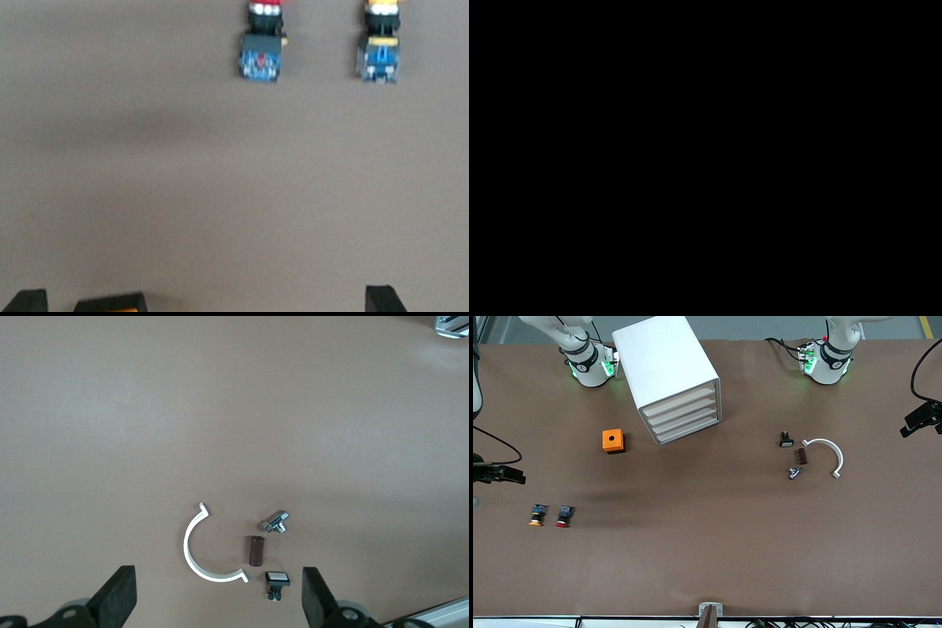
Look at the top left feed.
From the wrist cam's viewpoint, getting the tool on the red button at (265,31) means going up.
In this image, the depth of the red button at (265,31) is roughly 18 inches.
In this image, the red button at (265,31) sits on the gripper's right.
